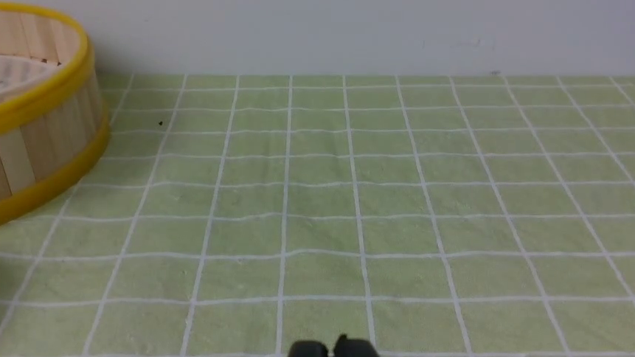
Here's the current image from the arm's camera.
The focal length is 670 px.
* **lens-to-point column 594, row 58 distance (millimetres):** 609
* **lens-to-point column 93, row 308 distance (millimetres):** 353
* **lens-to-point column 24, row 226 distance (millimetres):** 415
